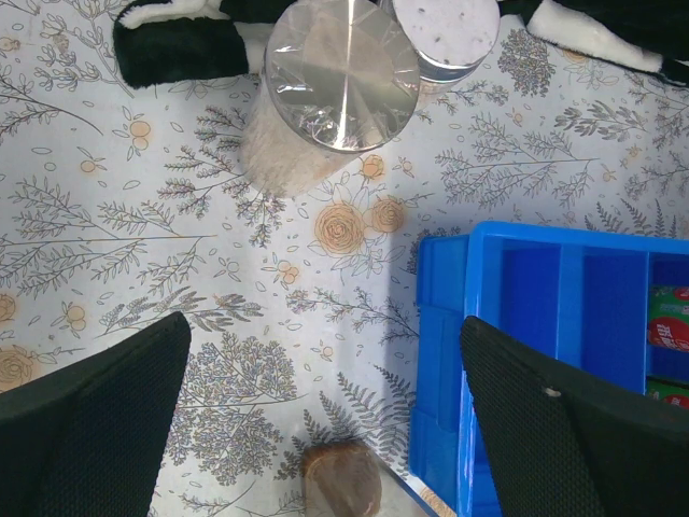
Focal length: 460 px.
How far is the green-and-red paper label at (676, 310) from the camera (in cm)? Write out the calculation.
Real span ≈ 4.7 cm
Endpoints: (672, 348), (680, 288)
Span in the image = √((680 - 672)² + (348 - 288)²) = 61 px
Depth = focal length × real span / span in the image = 460 × 4.7 / 61 = 35.4 cm
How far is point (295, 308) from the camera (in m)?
0.343
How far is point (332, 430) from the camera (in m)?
0.349
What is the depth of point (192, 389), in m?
0.321
